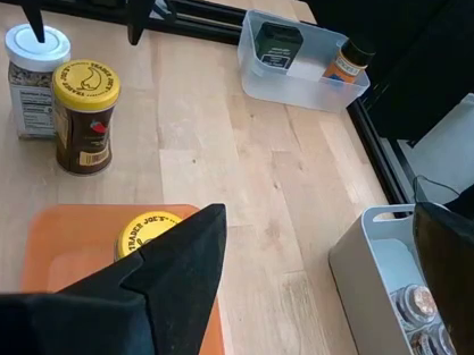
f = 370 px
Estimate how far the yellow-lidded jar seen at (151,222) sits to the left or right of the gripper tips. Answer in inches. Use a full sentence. The lateral shift required before the jaws line up with the yellow-lidded jar seen at (151,222) is 3.9 inches to the left.
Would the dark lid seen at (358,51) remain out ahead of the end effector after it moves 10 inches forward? yes
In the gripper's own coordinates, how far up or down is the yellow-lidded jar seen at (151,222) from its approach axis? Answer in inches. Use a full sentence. In the wrist camera image, the vertical offset of the yellow-lidded jar seen at (151,222) from the gripper's pointing line is 2.8 inches down.
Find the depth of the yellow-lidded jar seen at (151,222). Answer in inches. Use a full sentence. The distance between the lens and the yellow-lidded jar seen at (151,222) is 9.5 inches.
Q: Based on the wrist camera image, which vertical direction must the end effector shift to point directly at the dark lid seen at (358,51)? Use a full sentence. In the camera picture, the jaws need to travel toward the dark lid seen at (358,51) by going up.
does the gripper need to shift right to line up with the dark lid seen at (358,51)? yes
